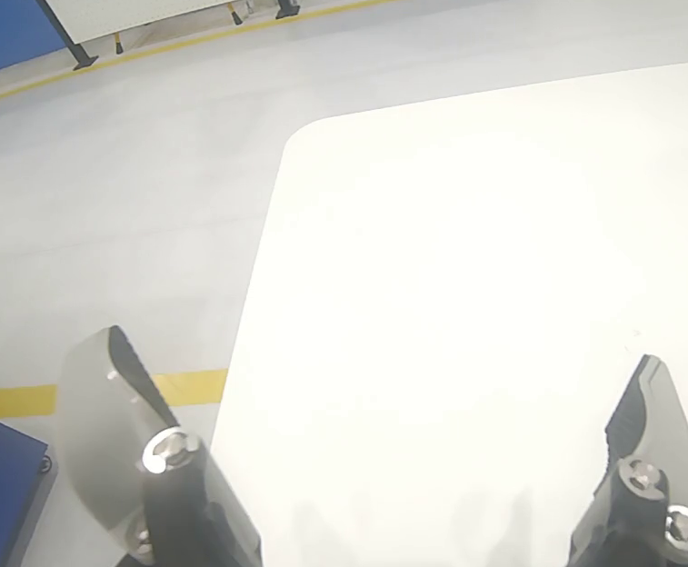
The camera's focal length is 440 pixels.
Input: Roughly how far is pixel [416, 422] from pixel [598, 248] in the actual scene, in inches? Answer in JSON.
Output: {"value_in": 8.3}
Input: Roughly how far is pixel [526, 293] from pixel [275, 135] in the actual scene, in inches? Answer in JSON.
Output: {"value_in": 76.9}
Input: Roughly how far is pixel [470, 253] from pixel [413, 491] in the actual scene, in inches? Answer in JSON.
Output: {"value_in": 8.2}
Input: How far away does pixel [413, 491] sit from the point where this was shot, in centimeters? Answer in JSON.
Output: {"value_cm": 25.4}
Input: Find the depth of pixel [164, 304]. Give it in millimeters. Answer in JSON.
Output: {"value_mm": 1546}
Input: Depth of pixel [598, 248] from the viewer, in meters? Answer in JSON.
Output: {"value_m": 0.339}
